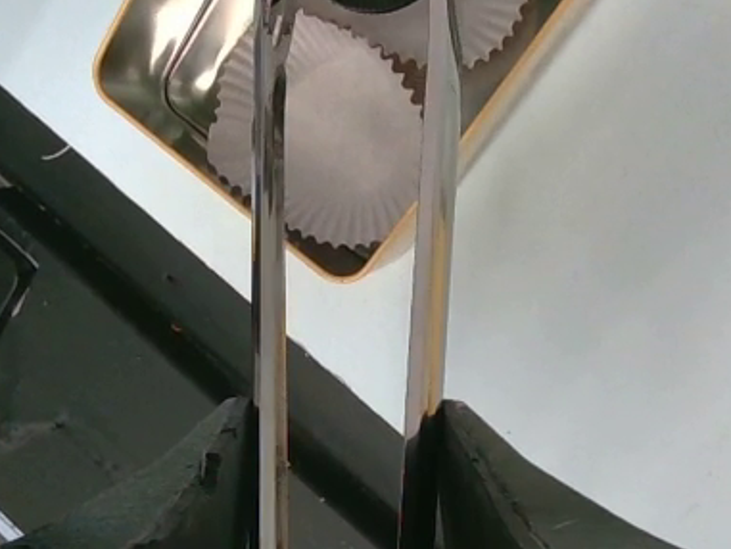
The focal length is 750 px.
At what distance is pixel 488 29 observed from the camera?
9.15 inches

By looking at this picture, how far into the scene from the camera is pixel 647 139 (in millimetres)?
250

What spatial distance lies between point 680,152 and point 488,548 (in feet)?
0.627

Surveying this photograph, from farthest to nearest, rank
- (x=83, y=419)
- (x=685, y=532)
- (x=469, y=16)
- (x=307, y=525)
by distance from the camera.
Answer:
(x=83, y=419)
(x=307, y=525)
(x=685, y=532)
(x=469, y=16)

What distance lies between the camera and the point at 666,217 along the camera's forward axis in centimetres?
25.1

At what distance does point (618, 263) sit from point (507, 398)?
6.1 cm

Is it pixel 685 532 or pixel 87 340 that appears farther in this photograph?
pixel 87 340

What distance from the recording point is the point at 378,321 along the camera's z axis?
28.3 cm

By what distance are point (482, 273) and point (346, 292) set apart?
5.2 centimetres

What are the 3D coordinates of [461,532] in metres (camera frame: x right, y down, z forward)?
(0.015, 0.041, 0.116)

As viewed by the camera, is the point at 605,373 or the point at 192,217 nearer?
the point at 605,373

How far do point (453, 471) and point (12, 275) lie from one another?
252mm

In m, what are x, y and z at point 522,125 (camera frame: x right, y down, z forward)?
(0.053, -0.050, 0.261)

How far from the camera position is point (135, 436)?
313mm

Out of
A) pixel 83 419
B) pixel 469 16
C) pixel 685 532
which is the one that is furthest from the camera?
pixel 83 419

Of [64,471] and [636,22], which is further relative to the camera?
[64,471]

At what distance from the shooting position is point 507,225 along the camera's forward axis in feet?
0.871

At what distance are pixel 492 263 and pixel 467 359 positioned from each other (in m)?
0.036

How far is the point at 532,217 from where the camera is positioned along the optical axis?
263mm

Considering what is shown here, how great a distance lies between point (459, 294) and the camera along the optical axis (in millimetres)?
273

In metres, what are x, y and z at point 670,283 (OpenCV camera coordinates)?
(0.102, 0.003, 0.253)

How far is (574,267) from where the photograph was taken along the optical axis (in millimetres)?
261

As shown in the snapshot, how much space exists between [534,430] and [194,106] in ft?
0.547
